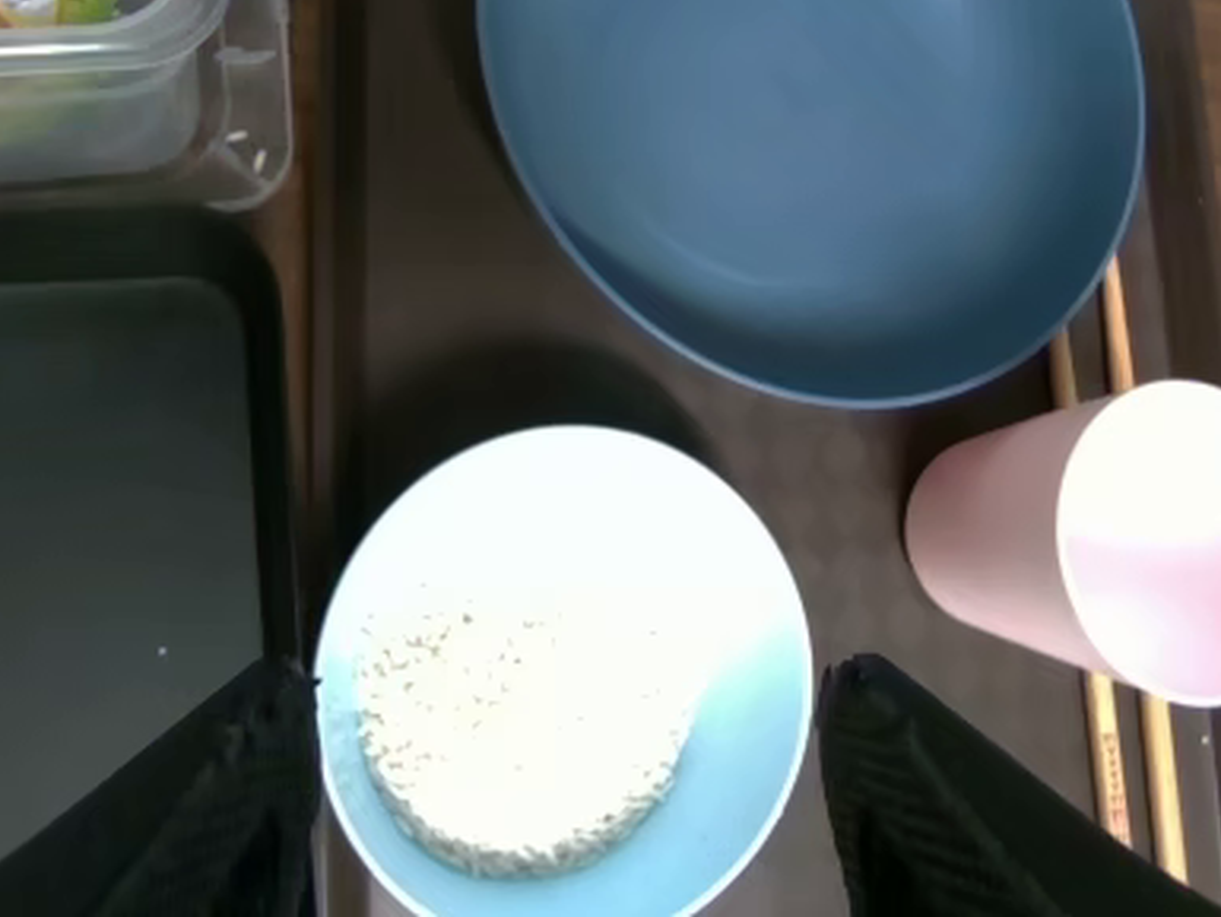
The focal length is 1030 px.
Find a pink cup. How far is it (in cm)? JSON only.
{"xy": [1114, 531], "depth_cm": 28.7}
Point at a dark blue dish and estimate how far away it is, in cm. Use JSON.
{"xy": [803, 23], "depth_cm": 33.4}
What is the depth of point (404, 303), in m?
0.29
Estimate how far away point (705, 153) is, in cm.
31.8
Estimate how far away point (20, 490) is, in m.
0.26
